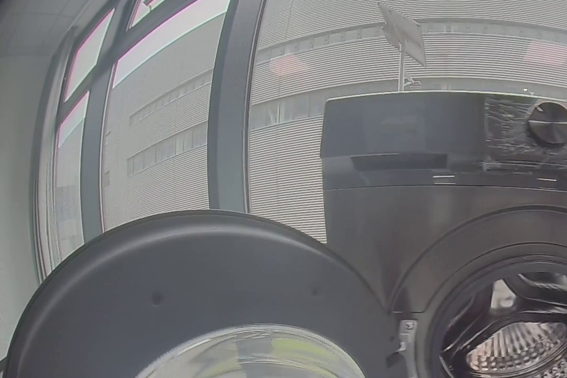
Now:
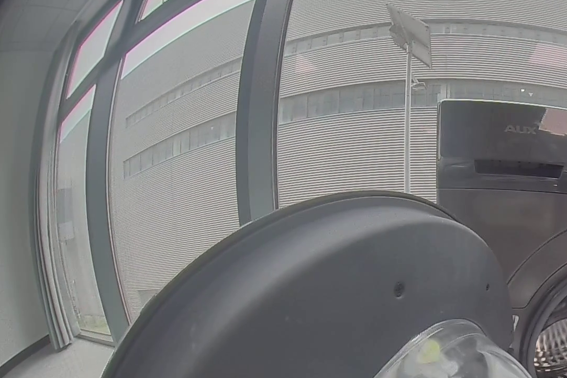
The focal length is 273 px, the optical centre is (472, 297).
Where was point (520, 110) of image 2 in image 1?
[404, 100]
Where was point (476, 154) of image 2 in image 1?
[354, 151]
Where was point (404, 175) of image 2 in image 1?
hidden
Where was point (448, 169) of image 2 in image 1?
[331, 170]
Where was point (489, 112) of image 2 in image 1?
[370, 107]
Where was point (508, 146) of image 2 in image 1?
[387, 140]
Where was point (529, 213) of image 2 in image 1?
[415, 210]
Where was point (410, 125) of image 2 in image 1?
hidden
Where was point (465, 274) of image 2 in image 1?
[266, 280]
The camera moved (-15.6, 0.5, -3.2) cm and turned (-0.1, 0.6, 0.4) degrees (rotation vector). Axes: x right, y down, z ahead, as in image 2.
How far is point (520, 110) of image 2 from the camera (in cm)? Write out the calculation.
In image 1: (404, 100)
Lens distortion: too large to triangulate
Depth by eye: about 32.3 cm
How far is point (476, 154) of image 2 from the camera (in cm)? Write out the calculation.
In image 1: (354, 151)
Lens distortion: too large to triangulate
Depth by eye: about 32.8 cm
